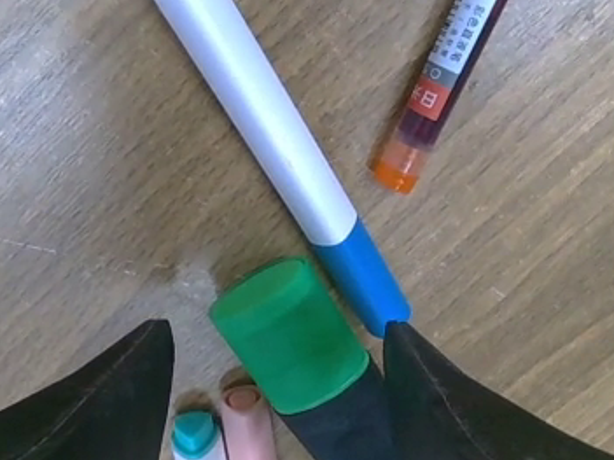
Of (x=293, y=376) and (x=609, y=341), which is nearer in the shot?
(x=293, y=376)

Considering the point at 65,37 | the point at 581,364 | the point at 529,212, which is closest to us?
the point at 65,37

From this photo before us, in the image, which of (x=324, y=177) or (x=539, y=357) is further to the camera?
(x=539, y=357)

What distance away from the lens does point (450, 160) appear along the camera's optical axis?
16.2cm

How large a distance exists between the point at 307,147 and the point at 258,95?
0.02 metres

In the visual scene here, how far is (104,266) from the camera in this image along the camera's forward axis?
0.16 m

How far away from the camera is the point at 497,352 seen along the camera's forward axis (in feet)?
0.61

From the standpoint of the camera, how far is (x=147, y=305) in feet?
0.54

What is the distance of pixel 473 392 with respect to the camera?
0.329 ft

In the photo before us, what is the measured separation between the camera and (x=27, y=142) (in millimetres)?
147

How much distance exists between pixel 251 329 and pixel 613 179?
0.315ft

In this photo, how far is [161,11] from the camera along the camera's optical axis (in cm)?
13.6

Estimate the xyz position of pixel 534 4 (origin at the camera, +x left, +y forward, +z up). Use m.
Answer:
(-0.049, 0.150, 0.049)

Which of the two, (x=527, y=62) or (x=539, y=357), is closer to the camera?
(x=527, y=62)

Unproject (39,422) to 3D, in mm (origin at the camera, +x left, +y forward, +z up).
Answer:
(35, 89, -25)

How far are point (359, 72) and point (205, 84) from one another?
3.3 centimetres

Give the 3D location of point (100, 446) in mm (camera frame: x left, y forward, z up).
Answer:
(29, 95, -30)

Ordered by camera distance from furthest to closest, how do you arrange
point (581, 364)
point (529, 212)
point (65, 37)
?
point (581, 364) > point (529, 212) > point (65, 37)

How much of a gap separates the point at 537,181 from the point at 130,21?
101 millimetres

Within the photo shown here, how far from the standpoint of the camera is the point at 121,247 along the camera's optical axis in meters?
0.16

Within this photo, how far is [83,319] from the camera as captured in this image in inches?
6.50

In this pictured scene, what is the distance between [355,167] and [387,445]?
72 mm

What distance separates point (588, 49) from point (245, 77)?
79mm
